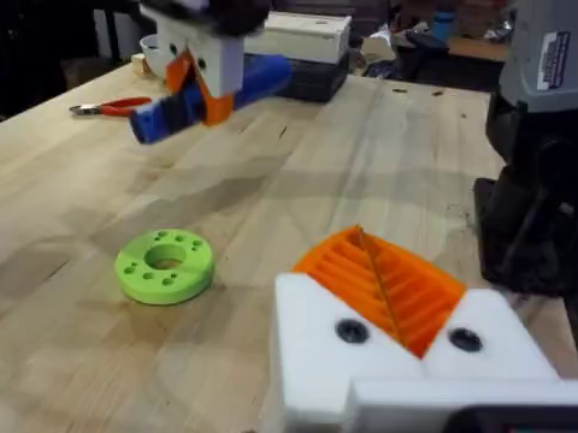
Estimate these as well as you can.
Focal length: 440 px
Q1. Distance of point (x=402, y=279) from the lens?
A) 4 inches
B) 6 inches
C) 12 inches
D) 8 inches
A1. B) 6 inches

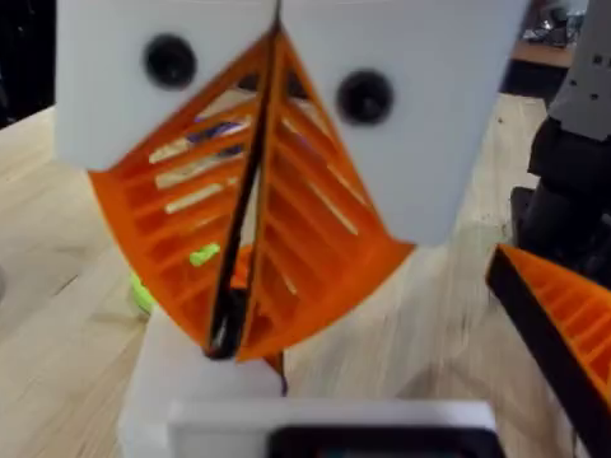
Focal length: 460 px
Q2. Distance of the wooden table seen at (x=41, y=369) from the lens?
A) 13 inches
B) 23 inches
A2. A) 13 inches

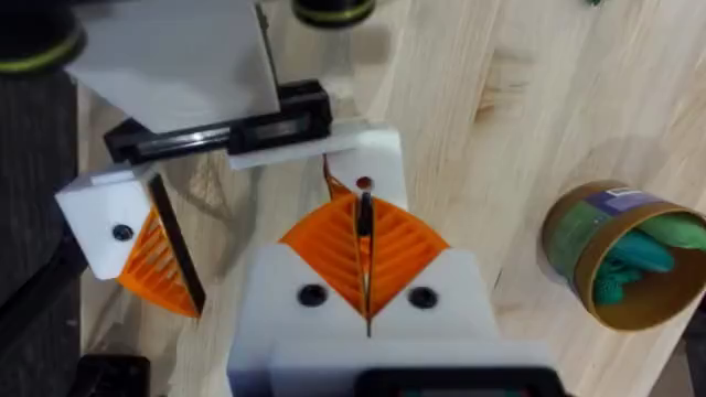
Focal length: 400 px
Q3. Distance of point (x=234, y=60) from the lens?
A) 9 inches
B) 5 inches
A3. B) 5 inches

